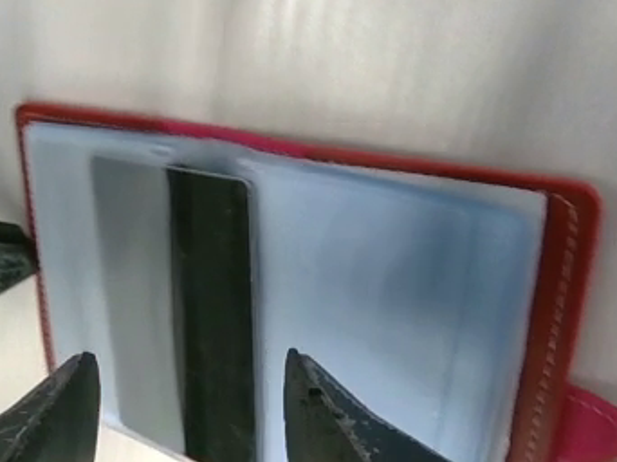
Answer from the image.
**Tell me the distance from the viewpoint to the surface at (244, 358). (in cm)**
17.7 cm.

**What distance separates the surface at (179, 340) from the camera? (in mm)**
187 mm.

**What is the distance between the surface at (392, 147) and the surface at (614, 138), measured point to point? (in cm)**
4.1 cm.

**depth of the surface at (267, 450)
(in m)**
0.183 m.

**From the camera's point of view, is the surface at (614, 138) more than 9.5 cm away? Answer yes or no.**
Yes.

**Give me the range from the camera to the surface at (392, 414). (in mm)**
162 mm.

